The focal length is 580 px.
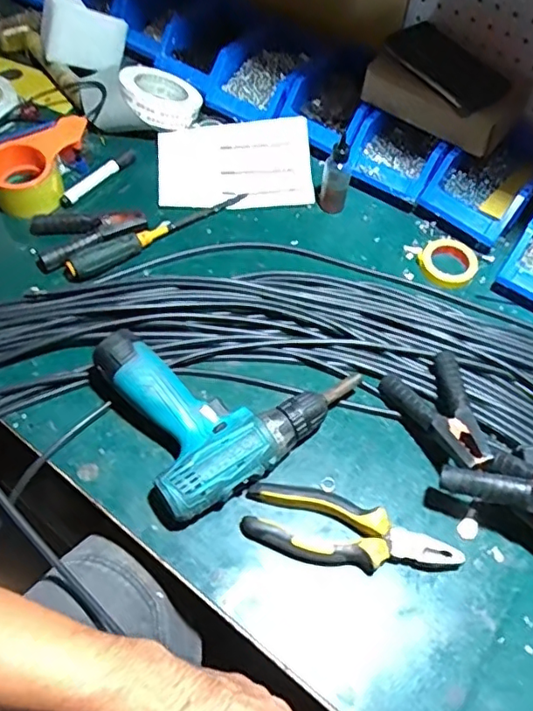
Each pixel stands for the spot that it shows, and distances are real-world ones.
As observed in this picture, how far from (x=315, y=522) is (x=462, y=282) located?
1.156 ft

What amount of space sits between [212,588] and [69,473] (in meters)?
0.18

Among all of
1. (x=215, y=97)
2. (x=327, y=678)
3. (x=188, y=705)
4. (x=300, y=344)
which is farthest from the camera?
(x=215, y=97)

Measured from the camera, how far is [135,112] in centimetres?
80.3

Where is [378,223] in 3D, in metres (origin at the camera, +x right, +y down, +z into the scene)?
(0.151, -0.178, 0.774)

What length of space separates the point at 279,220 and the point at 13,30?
548 mm

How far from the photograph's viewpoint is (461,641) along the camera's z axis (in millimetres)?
498

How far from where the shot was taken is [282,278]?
27.57 inches

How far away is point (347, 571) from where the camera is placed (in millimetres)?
532

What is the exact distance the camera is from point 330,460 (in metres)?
0.59

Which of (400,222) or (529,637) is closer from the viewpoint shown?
(529,637)

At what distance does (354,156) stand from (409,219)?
0.11 metres

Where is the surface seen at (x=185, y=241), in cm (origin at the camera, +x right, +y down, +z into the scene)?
(-10.3, -14.5, 73.3)

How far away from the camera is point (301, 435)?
0.57 m

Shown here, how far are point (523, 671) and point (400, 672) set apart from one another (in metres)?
0.10

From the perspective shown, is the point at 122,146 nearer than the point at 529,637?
No

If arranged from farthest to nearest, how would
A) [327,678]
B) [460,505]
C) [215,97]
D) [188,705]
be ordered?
[215,97] > [460,505] > [327,678] > [188,705]

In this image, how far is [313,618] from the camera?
510 mm

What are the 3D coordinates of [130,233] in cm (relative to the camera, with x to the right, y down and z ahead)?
(-16.8, -15.1, 71.1)

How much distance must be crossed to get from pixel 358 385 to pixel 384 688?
0.29 meters

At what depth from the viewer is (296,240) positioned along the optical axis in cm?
75.4

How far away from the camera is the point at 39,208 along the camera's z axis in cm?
74.8

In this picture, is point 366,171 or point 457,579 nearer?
point 457,579
